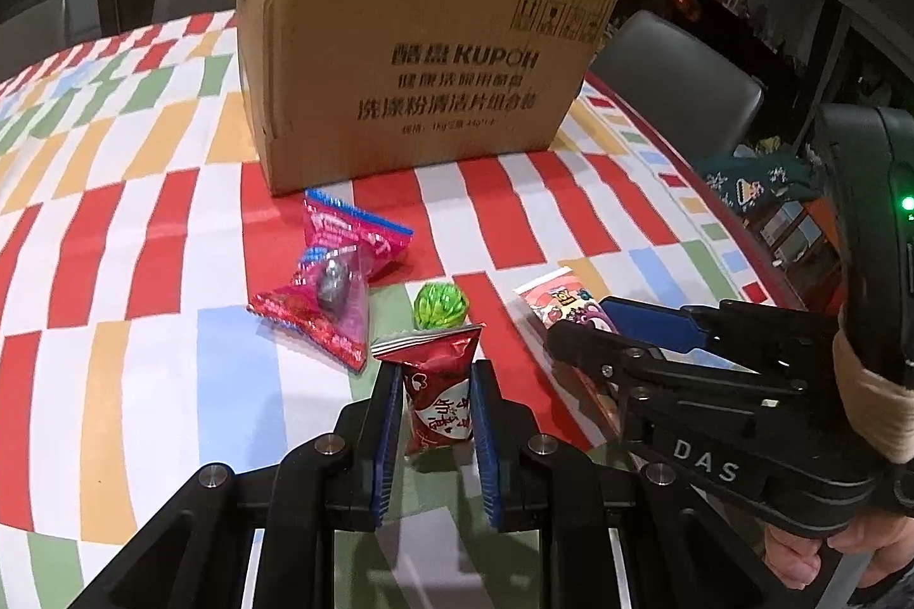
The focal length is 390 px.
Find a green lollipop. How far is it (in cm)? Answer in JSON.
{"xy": [441, 306], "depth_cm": 17.1}
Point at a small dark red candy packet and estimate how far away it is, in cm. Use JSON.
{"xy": [434, 357], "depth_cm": 11.5}
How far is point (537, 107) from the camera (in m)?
0.263
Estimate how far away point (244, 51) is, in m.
0.199
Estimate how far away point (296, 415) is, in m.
0.149
